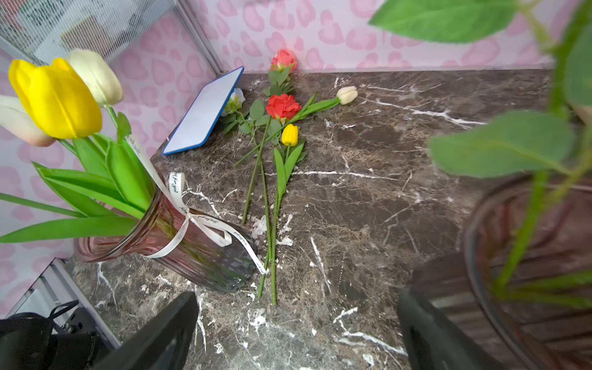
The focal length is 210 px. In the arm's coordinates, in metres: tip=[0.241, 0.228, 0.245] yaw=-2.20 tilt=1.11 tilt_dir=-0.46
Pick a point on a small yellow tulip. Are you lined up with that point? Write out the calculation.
Small yellow tulip: pixel (289, 135)
Going straight down, the gripper lands at: (349, 331)
Gap right in the picture ≈ -0.075 m
Gap up in the picture ≈ 0.328 m
Picture right, in the arm's axes = (cos(yaw), sin(yaw)) = (cos(-2.20), sin(-2.20)) = (-0.589, -0.808)
Picture up, in the arm's axes = (-sin(yaw), cos(yaw)) = (0.808, -0.589)
Move = gap right · picture right + gap up · picture up = -0.075 · (-0.589, -0.808) + 0.328 · (0.808, -0.589) = (0.309, -0.133) m
Goal = tip + move = (0.241, 0.228) + (0.309, -0.133) = (0.550, 0.095) m
Length of the move = √(0.309² + (-0.133)²) = 0.336 m
Lined up (within 0.02 m)? 0.336 ≥ 0.02, so no
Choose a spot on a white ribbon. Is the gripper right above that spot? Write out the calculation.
White ribbon: pixel (177, 189)
Going straight down, the gripper lands at: (349, 331)
Gap right in the picture ≈ -0.128 m
Gap up in the picture ≈ 0.099 m
Picture right, in the arm's axes = (cos(yaw), sin(yaw)) = (cos(-2.20), sin(-2.20)) = (-0.589, -0.808)
Picture up, in the arm's axes = (-sin(yaw), cos(yaw)) = (0.808, -0.589)
Move = gap right · picture right + gap up · picture up = -0.128 · (-0.589, -0.808) + 0.099 · (0.808, -0.589) = (0.155, 0.045) m
Goal = tip + move = (0.241, 0.228) + (0.155, 0.045) = (0.396, 0.273) m
Length of the move = √(0.155² + 0.045²) = 0.161 m
Lined up (within 0.02 m)? 0.161 ≥ 0.02, so no
